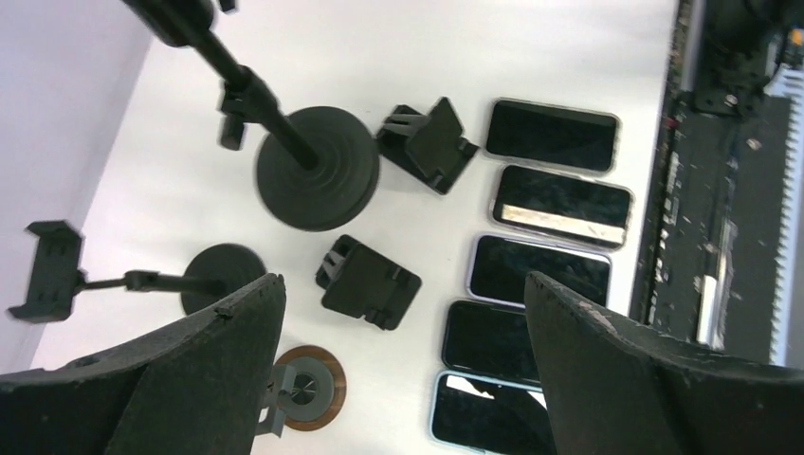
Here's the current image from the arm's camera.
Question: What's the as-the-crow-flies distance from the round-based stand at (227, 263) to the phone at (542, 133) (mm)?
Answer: About 411mm

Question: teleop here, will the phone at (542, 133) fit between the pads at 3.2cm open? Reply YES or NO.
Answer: NO

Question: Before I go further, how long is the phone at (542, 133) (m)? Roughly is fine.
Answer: About 0.14m

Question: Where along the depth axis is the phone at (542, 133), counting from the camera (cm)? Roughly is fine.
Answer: About 48cm

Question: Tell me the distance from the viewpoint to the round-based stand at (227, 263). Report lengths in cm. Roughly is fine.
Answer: About 50cm

